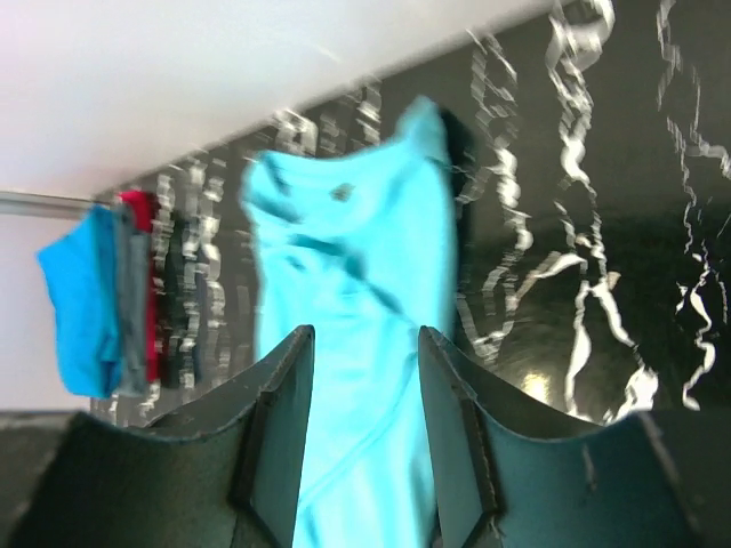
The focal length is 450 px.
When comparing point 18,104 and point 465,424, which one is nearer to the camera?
point 465,424

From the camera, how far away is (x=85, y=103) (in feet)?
1.135

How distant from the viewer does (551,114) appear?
0.216 m

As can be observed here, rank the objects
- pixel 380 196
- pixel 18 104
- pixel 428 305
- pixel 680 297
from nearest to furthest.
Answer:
pixel 680 297
pixel 428 305
pixel 380 196
pixel 18 104

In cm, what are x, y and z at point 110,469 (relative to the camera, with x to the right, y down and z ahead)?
(-2.4, 1.7, 4.0)

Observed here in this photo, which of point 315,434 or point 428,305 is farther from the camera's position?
point 315,434

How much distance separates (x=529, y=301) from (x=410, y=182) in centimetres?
9.1

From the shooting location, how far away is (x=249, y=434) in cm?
7.2

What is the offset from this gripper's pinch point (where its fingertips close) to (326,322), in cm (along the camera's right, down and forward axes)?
(-2.7, 0.9, 14.7)

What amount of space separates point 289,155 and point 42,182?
0.462 meters

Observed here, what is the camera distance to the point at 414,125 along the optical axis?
239mm

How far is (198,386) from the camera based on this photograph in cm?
45.3

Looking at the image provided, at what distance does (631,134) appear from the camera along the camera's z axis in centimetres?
19.2

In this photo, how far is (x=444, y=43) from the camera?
0.840 feet

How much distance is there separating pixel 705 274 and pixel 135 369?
52.4cm

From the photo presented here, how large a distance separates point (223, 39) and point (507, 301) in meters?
0.218

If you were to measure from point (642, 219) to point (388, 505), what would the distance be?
0.663ft

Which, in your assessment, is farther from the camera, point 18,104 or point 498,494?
point 18,104

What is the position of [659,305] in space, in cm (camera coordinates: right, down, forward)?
(12.1, 1.1, 18.4)

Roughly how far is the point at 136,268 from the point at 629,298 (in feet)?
1.629

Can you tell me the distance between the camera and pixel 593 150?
0.665 ft

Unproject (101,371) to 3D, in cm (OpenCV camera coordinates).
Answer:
(-29.6, 10.2, 48.7)

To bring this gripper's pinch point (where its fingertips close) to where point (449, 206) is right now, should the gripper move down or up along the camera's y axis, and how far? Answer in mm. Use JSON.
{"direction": "up", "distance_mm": 59}

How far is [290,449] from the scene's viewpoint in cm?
10.6

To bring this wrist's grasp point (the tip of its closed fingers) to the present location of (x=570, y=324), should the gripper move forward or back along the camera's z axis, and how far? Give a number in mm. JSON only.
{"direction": "forward", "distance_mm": 59}

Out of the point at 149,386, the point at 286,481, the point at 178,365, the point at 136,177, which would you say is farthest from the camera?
the point at 136,177

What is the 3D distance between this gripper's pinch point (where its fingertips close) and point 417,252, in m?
0.111
